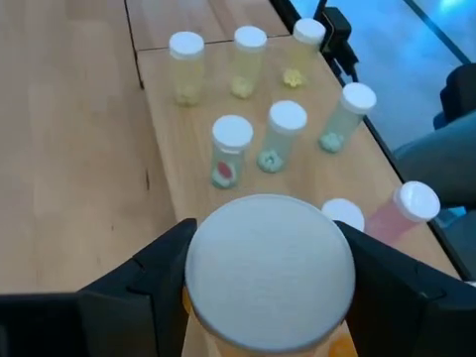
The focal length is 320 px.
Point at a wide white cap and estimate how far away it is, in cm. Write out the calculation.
Pixel: (270, 268)
Opposite edges: (185, 274), (354, 274)
Size in the image = 354 − 185 = 169 px
True size ≈ 4.4 cm
Distance from the camera = focal length × true size / size in the image = 320 × 4.4 / 169 = 8.3 cm
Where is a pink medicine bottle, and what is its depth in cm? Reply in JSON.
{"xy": [414, 206], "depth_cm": 19.7}
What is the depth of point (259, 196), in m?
0.100
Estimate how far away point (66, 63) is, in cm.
36.7
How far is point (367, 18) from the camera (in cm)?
204.9
